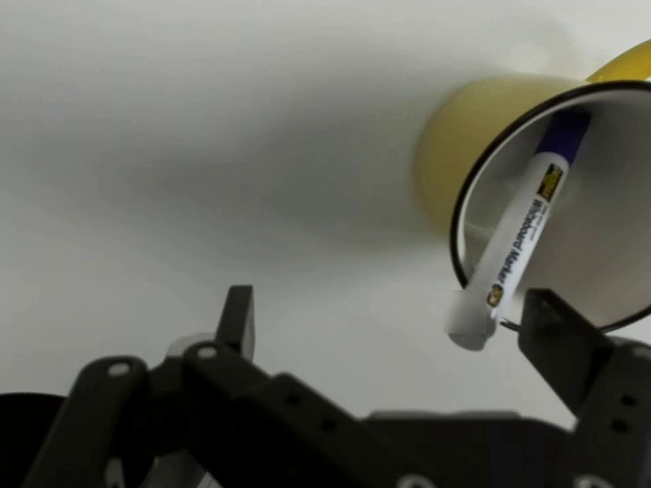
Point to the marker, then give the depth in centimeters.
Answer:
(517, 233), 18.1 centimeters

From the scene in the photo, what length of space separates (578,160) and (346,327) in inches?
6.00

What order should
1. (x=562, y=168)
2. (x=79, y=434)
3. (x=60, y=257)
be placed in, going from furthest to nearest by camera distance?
(x=60, y=257) > (x=562, y=168) > (x=79, y=434)

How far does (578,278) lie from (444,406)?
164 millimetres

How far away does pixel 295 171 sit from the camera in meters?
0.256

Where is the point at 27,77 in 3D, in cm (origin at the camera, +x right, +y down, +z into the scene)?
(-14.0, -7.8, 22.7)

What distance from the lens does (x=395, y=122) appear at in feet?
0.815

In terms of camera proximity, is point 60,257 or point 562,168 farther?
point 60,257

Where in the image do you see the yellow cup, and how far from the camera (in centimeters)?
[460,143], 20.4 centimeters

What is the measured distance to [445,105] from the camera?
245 millimetres

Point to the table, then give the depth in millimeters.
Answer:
(64, 271), 273 millimeters

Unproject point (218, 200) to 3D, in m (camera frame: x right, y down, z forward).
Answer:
(-0.057, -0.023, 0.260)

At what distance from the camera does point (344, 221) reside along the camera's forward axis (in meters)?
0.270

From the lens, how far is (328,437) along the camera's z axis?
0.082 meters

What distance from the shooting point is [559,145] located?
0.635 ft

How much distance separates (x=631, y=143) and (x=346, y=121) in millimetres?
119

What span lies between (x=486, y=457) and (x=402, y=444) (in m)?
0.014

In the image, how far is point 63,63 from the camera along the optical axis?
0.225 metres

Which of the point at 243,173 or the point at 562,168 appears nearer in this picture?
the point at 562,168

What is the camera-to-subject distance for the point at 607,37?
0.238m
